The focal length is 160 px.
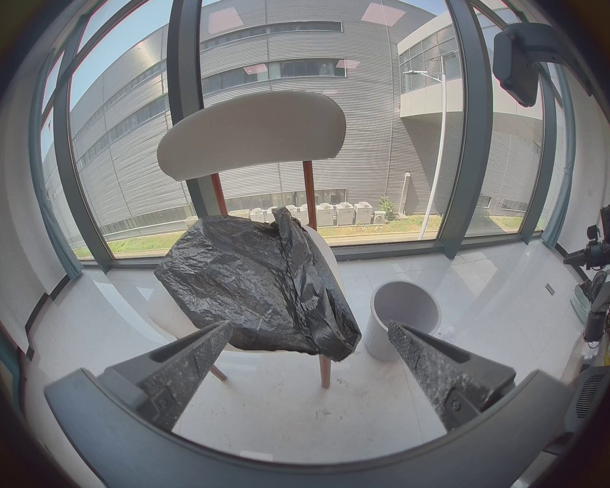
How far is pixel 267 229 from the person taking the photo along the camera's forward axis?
1.121ft

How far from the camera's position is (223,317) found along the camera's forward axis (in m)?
0.183

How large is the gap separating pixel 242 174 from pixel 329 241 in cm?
62.7

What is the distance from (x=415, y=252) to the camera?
3.147 ft

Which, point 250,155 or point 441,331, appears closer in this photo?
point 250,155

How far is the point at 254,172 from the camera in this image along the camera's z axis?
776 mm

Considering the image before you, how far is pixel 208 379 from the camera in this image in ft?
1.464

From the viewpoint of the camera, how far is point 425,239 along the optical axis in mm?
1021

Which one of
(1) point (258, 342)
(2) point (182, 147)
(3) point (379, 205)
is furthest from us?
(3) point (379, 205)

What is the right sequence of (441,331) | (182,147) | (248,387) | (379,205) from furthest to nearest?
1. (379,205)
2. (441,331)
3. (248,387)
4. (182,147)

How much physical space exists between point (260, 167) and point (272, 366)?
2.808 feet

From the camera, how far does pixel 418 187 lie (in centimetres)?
82.3

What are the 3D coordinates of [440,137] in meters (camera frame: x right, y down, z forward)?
(0.755, -0.598, 0.653)

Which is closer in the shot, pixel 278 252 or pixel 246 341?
pixel 246 341

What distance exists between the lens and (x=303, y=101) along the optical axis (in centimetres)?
25.6

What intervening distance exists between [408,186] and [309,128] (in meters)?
0.790

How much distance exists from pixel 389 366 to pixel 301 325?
1.635ft

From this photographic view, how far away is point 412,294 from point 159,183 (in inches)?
52.35

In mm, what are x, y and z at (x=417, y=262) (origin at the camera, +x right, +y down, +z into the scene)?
(710, 117, 916)

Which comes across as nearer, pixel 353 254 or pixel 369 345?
pixel 369 345

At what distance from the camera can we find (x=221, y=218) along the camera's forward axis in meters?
0.307

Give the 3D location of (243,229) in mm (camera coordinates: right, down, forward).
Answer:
(-119, -29, 310)

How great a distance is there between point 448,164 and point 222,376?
4.972ft
